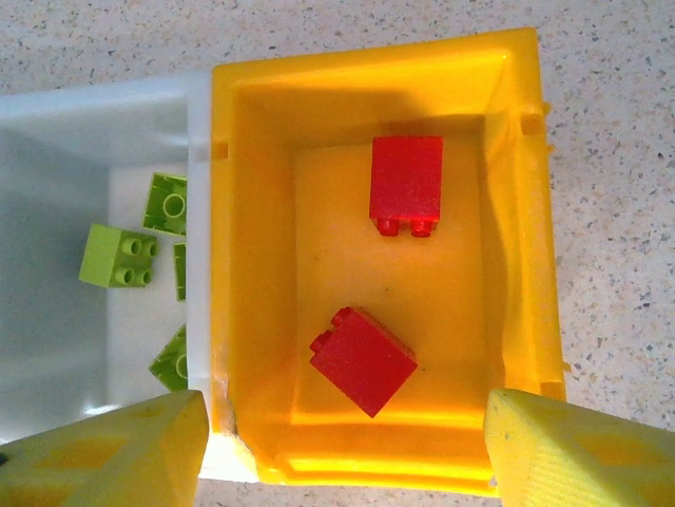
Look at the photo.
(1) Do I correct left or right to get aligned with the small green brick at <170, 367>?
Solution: Left
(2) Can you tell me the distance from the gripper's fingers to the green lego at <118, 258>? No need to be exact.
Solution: 18 cm
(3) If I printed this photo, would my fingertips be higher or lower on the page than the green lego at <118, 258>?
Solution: Lower
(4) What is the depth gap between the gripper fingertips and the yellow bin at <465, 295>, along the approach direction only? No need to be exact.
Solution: 11 cm
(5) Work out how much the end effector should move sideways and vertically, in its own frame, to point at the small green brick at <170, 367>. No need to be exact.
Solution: Left by 9 cm, then down by 7 cm
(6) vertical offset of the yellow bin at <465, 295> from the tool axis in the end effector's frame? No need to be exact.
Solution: Down by 4 cm
